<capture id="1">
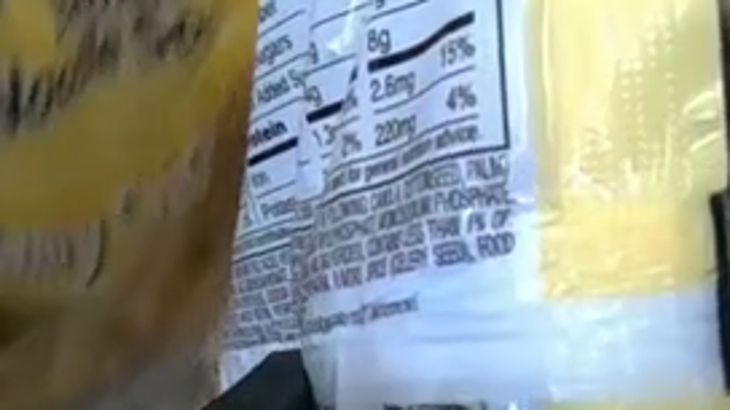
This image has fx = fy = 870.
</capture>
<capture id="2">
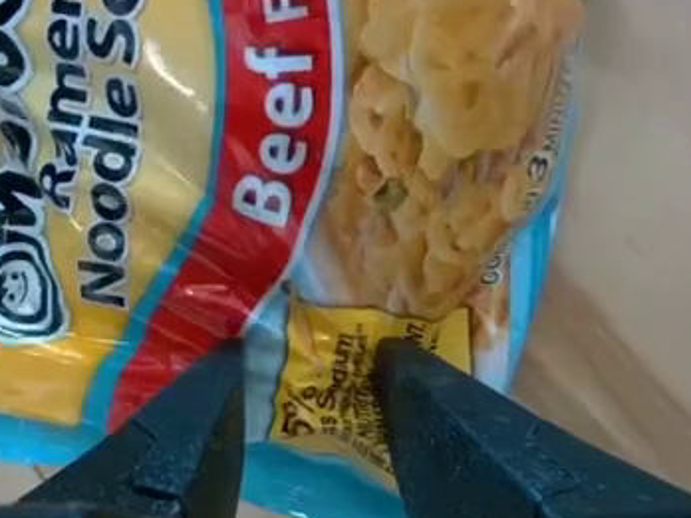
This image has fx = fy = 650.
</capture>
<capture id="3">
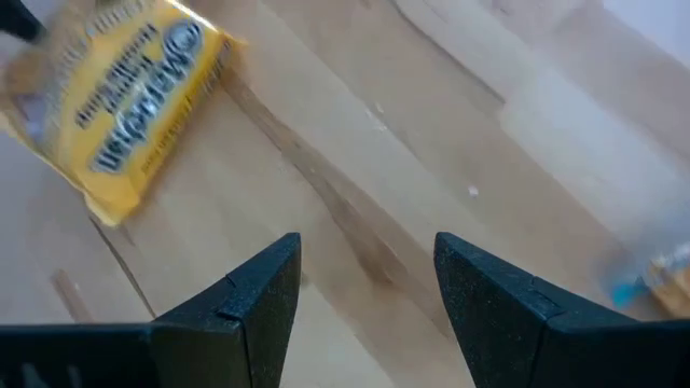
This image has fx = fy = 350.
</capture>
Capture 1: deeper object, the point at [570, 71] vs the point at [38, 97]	point at [38, 97]
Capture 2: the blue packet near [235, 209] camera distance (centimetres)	10
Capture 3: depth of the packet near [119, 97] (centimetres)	19
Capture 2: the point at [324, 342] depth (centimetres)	10
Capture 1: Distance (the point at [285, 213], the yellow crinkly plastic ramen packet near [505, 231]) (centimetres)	4
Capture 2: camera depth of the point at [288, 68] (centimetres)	9
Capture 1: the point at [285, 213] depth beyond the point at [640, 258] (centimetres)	4
